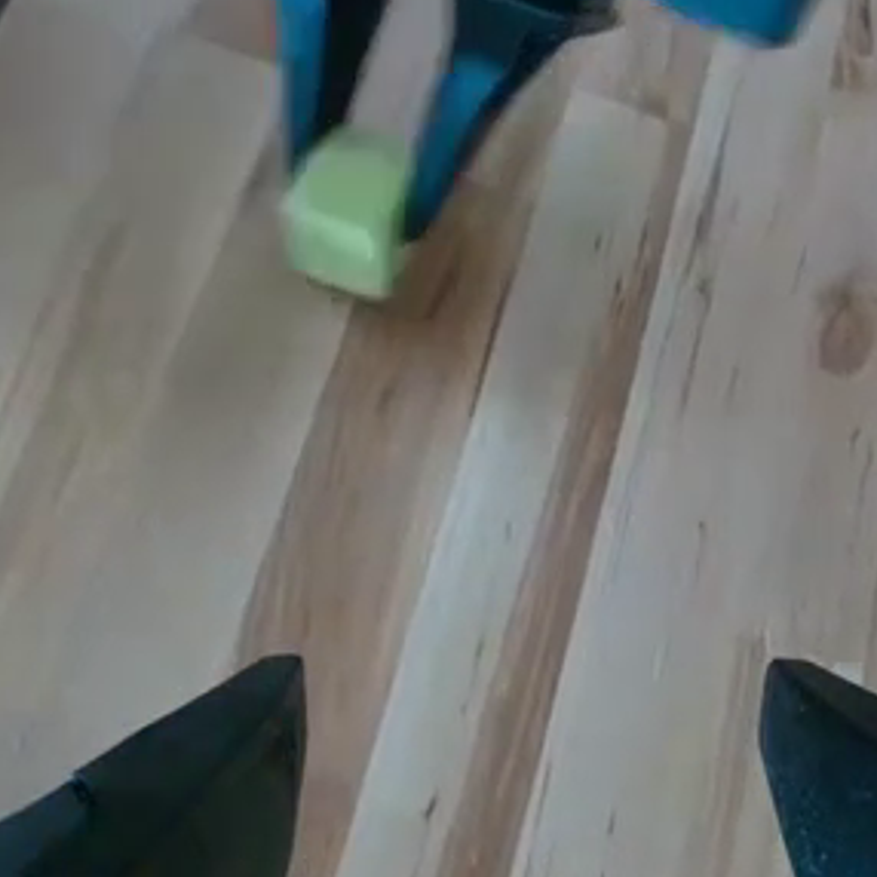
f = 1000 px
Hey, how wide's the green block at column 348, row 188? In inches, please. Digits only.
1.2
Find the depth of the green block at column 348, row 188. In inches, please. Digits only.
10.6
